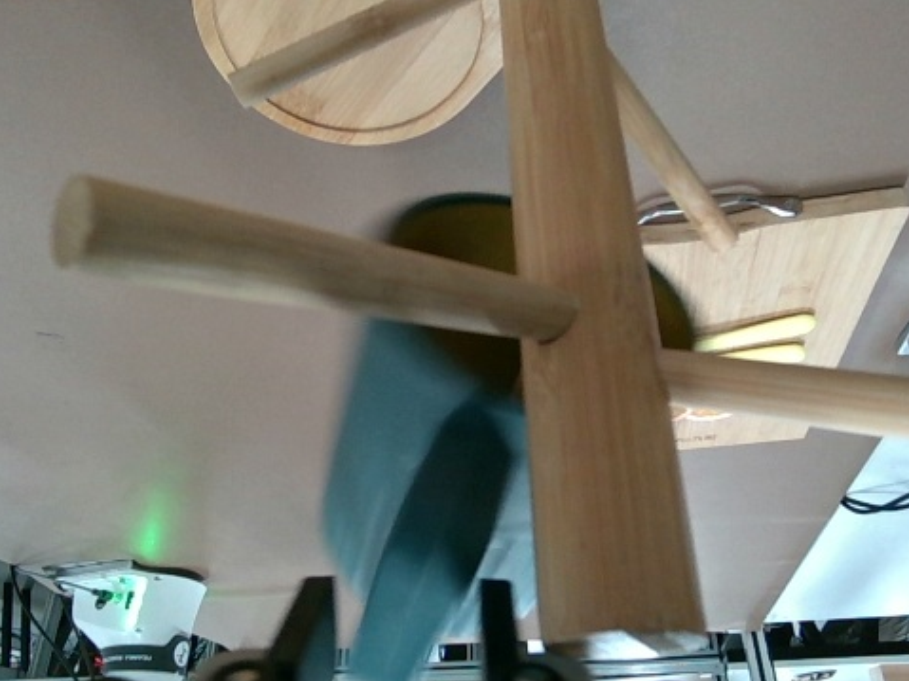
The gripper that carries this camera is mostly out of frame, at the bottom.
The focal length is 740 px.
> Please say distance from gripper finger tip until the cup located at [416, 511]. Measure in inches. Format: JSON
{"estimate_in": 1.4}
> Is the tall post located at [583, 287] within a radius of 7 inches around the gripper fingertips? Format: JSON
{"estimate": true}
